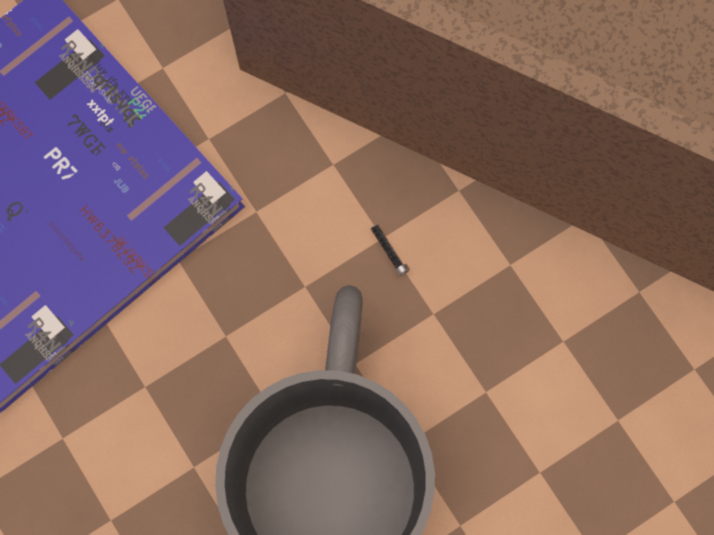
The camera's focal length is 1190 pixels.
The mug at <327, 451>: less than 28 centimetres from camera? nope
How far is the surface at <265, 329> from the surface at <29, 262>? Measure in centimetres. approx. 9.8 centimetres
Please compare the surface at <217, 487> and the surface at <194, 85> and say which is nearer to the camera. the surface at <217, 487>
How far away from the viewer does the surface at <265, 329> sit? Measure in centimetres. approx. 48.3 centimetres
